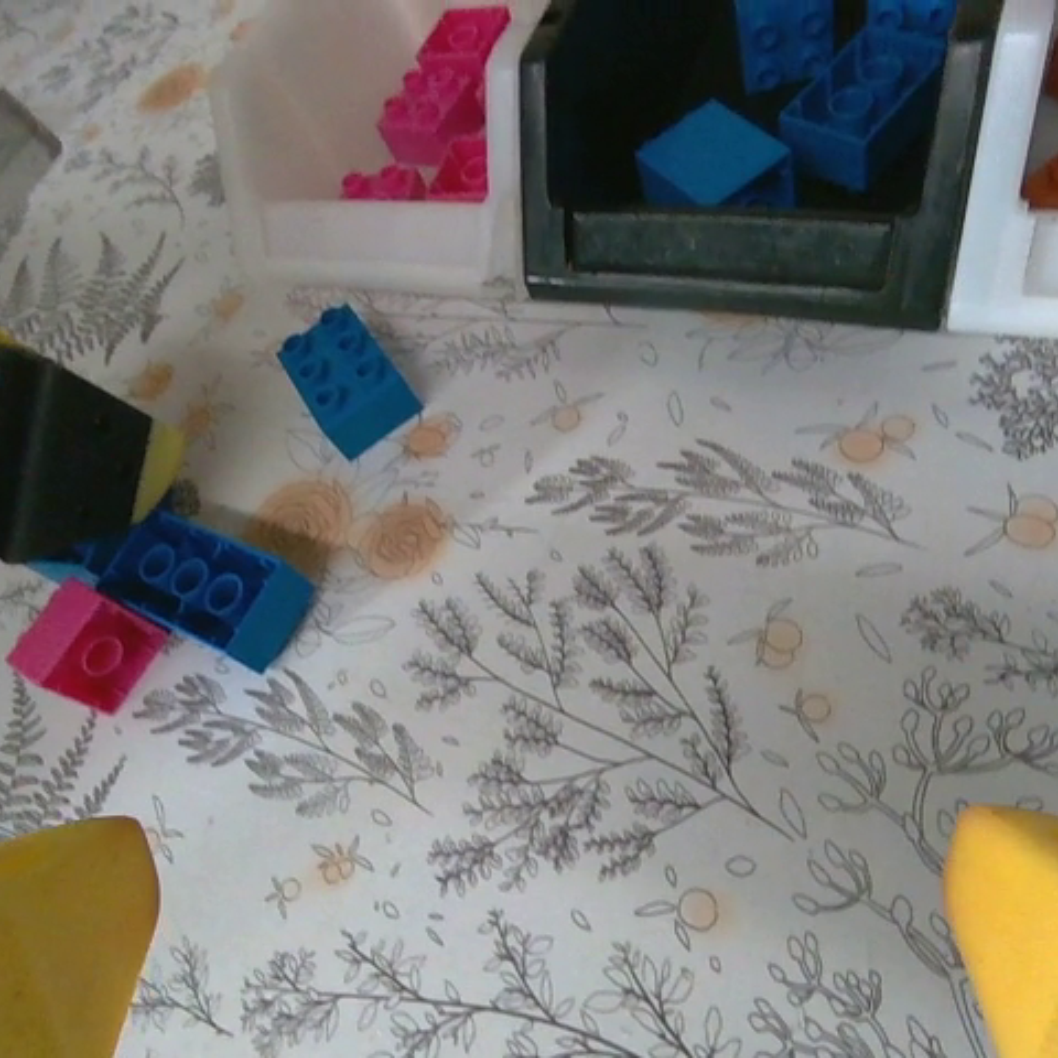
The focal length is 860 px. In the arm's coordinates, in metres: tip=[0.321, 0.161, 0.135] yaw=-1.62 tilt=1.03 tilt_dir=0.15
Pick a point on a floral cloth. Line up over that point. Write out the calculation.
Floral cloth: at (702, 600)
Going straight down, the gripper lands at: (715, 959)
Error right in the image: about 0.008 m
Error up in the image: about 0.087 m
Image right, in the arm's axes = (cos(yaw), sin(yaw)) = (cos(-1.62), sin(-1.62)) = (-0.049, -0.999)
Image up, in the arm's axes = (-sin(yaw), cos(yaw)) = (0.999, -0.049)
Move = error right * image right + error up * image up = 0.008 * (-0.049, -0.999) + 0.087 * (0.999, -0.049) = (0.087, -0.012) m
Target = tip + move = (0.321, 0.161) + (0.087, -0.012) = (0.408, 0.149) m
Length of the move = sqrt(0.087^2 + (-0.012)^2) = 0.088 m
Lined up to begin with (within 0.02 m)? 0.088 >= 0.02, so no
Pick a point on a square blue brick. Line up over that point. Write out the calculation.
Square blue brick: at (713, 159)
Going straight down, the gripper lands at: (715, 959)
Error right in the image: about 0.031 m
Error up in the image: about 0.215 m
Image right, in the arm's axes = (cos(yaw), sin(yaw)) = (cos(-1.62), sin(-1.62)) = (-0.049, -0.999)
Image up, in the arm's axes = (-sin(yaw), cos(yaw)) = (0.999, -0.049)
Move = error right * image right + error up * image up = 0.031 * (-0.049, -0.999) + 0.215 * (0.999, -0.049) = (0.213, -0.042) m
Target = tip + move = (0.321, 0.161) + (0.213, -0.042) = (0.534, 0.119) m
Length of the move = sqrt(0.213^2 + (-0.042)^2) = 0.217 m
Lined up to begin with (within 0.02 m)? 0.217 >= 0.02, so no
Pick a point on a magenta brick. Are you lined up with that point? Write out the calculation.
Magenta brick: at (89, 649)
Going straight down, the gripper lands at: (715, 959)
Error right in the image: about -0.175 m
Error up in the image: about 0.090 m
Image right, in the arm's axes = (cos(yaw), sin(yaw)) = (cos(-1.62), sin(-1.62)) = (-0.049, -0.999)
Image up, in the arm's axes = (-sin(yaw), cos(yaw)) = (0.999, -0.049)
Move = error right * image right + error up * image up = -0.175 * (-0.049, -0.999) + 0.090 * (0.999, -0.049) = (0.098, 0.170) m
Target = tip + move = (0.321, 0.161) + (0.098, 0.170) = (0.419, 0.331) m
Length of the move = sqrt(0.098^2 + 0.170^2) = 0.196 m
Lined up (within 0.02 m)? 0.196 >= 0.02, so no
